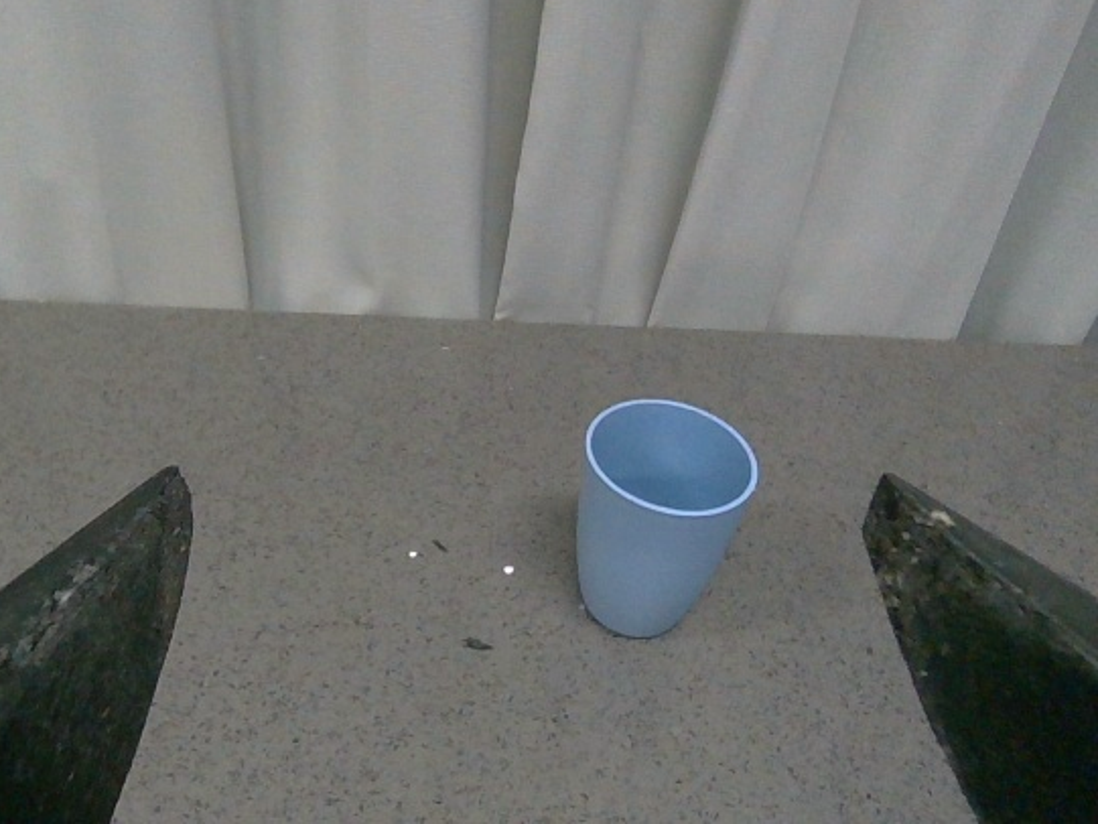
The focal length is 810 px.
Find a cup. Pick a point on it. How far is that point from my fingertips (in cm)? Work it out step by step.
Where the fingertips would meet: at (530, 496), depth ≈ 10.2 cm
Cup: at (672, 473), depth ≈ 42.0 cm
Forward = object depth - fingertip depth = 42.0 - 10.2 = 31.8 cm
Right of the fingertips ≈ 10.6 cm
Down from the fingertips ≈ 4.6 cm
Total distance = √(forward² + right² + down²) = √(31.8² + 10.6² + 4.6²) = 33.8 cm
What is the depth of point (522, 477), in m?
0.504
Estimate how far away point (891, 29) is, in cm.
54.4
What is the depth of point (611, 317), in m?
0.669
